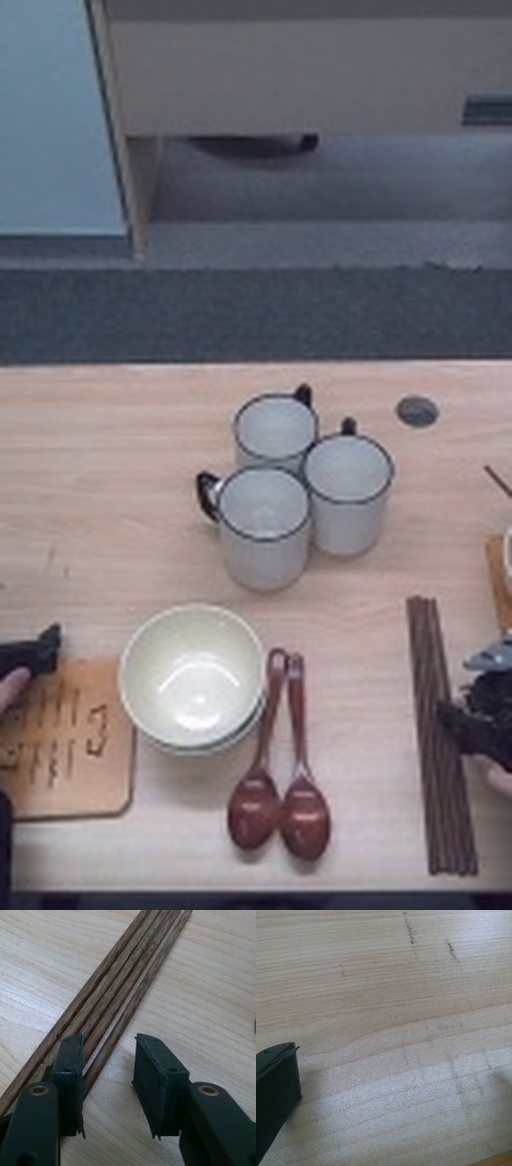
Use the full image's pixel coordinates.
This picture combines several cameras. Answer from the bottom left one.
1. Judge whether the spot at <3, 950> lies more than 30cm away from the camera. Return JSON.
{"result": false}
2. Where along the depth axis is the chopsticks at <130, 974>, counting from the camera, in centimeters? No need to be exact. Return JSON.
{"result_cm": 13}
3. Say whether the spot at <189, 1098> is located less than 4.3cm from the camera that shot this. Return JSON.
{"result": false}
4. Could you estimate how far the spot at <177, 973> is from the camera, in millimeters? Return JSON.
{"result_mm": 141}
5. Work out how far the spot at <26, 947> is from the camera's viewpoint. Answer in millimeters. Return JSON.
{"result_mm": 135}
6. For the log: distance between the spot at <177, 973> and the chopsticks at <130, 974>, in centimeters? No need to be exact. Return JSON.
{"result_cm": 3}
